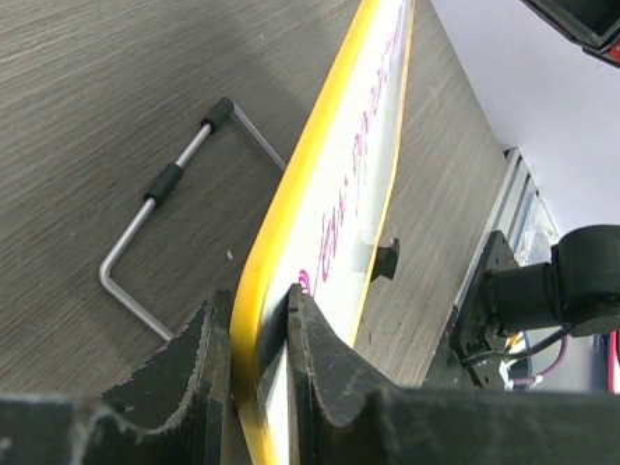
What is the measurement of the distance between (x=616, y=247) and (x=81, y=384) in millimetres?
435

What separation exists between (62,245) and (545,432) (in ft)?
0.78

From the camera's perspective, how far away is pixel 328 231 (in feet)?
0.60

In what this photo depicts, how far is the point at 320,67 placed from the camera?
0.45 metres

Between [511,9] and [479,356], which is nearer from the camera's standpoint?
[479,356]

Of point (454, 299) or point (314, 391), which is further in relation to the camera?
point (454, 299)

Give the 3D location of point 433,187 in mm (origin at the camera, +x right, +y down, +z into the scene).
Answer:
(121, -44, 552)

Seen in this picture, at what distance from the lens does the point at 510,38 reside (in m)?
0.70

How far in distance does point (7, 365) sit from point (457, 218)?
46.5 centimetres

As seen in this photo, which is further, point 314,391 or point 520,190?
point 520,190

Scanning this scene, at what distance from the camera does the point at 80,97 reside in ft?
0.86

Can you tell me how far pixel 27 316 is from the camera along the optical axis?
0.709 ft

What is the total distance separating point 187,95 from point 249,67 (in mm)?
68

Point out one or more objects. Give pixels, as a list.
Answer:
- bent wire stand (164, 185)

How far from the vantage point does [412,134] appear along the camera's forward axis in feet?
1.79

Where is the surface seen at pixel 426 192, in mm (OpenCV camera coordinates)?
(111, -39, 537)

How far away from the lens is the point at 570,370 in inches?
27.70

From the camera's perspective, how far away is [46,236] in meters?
0.23
